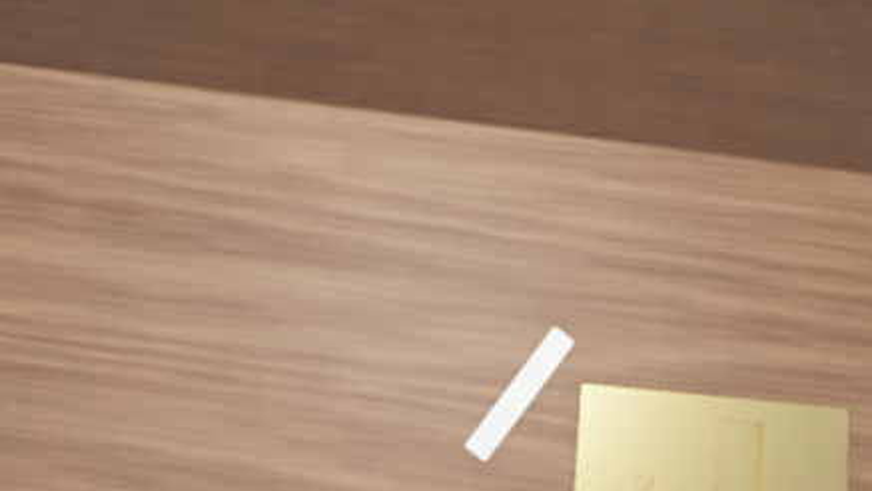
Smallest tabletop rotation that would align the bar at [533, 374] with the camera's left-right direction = 52 degrees
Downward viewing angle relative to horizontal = 81 degrees
